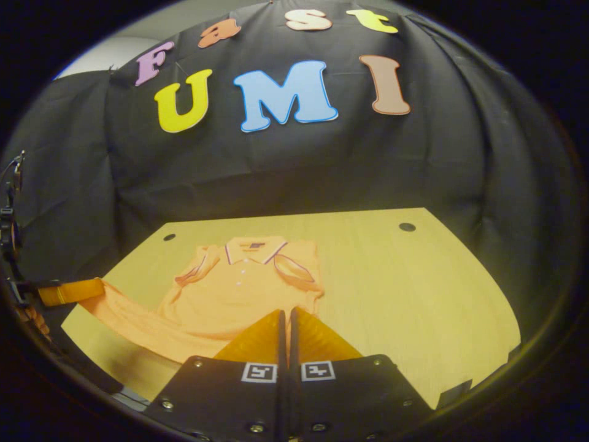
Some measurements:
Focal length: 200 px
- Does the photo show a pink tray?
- no
